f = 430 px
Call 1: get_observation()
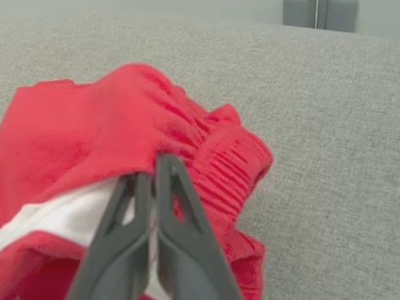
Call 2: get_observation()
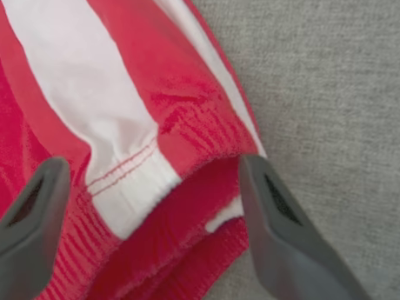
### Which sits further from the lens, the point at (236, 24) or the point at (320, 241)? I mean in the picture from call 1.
point at (236, 24)

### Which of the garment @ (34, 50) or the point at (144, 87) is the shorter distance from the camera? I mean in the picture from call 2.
point at (144, 87)

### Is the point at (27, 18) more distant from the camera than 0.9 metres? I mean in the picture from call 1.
no

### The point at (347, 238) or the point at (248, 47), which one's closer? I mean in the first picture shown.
point at (347, 238)

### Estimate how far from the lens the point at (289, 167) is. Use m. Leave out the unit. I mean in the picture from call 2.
0.139

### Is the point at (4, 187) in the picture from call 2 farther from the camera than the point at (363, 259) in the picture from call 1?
no

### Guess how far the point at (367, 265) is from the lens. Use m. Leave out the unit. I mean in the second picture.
0.125

